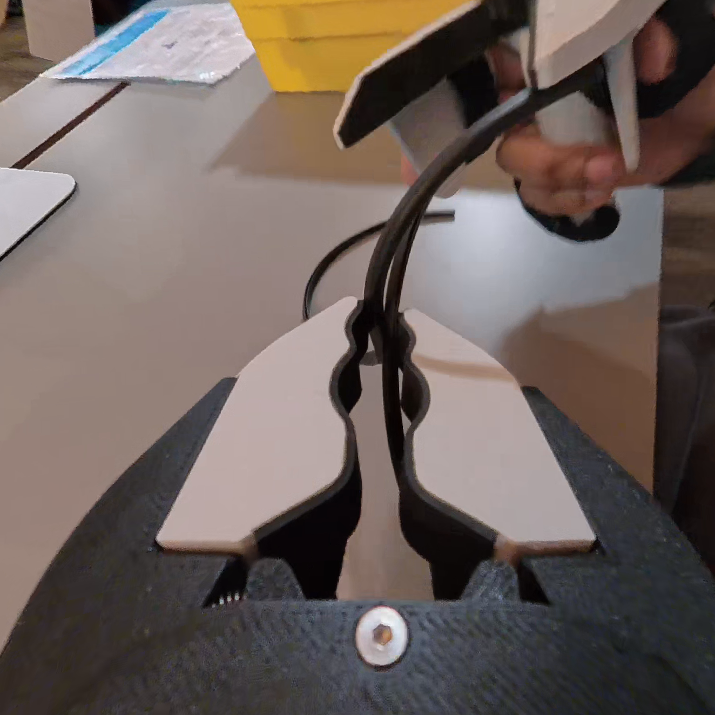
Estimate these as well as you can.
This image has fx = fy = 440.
Which is farther away in this picture, pixel [258, 390] or pixel [354, 655]?
Answer: Pixel [258, 390].
Which is farther away in this picture, pixel [376, 448] or pixel [258, 575]?
Answer: Pixel [376, 448].
Which is farther away in this picture, pixel [288, 466] or pixel [193, 98]?
Answer: Pixel [193, 98].
Find the distance between pixel [21, 243] and the camera. Report lengths in centimeters. No need to be exact.
Answer: 39cm.
Measure the straight-line distance from pixel [193, 98] to pixel [21, 243]. Report lengths in centimeters. No need to be exact.
Answer: 24cm.
How far from pixel [354, 655] is pixel [258, 390]? Report lengths in centimeters. No need to be exact.
Answer: 6cm.
need distance pixel [258, 575] to pixel [376, 448]
Report lengths in centimeters. No need to be exact.
Answer: 16cm.
